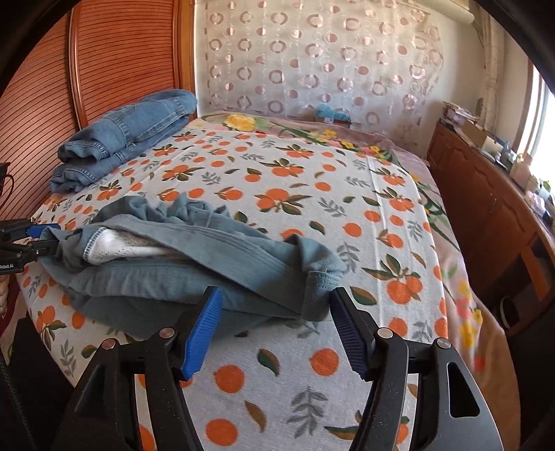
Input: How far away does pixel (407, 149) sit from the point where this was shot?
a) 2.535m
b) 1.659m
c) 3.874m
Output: b
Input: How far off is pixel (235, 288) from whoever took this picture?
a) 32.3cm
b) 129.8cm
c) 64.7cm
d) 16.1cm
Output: d
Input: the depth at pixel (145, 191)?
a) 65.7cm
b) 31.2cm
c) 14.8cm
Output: b
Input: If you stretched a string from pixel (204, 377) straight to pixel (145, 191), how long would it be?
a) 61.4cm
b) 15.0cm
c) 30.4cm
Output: c
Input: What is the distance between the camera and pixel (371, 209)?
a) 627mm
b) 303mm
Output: b
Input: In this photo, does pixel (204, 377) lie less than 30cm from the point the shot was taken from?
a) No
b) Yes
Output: b
